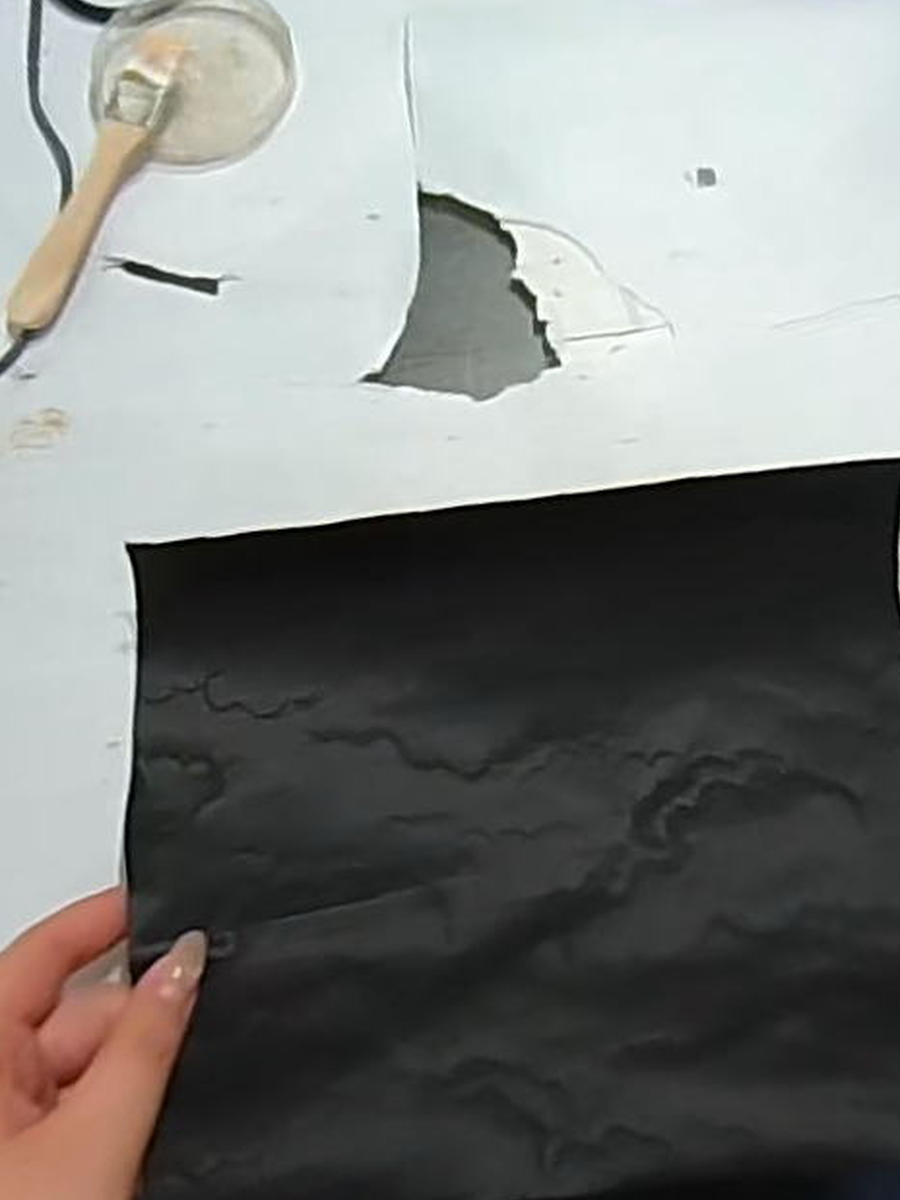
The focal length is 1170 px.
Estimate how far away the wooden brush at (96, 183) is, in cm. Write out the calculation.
Edge pixels: (166, 50), (21, 343)
True size across the view ~ 13.2 cm
Size in pixels = sqrt((166 - 21)**2 + (343 - 50)**2) = 327 px
Depth = focal length * true size / size in pixels = 1170 * 13.2 / 327 = 47.2 cm
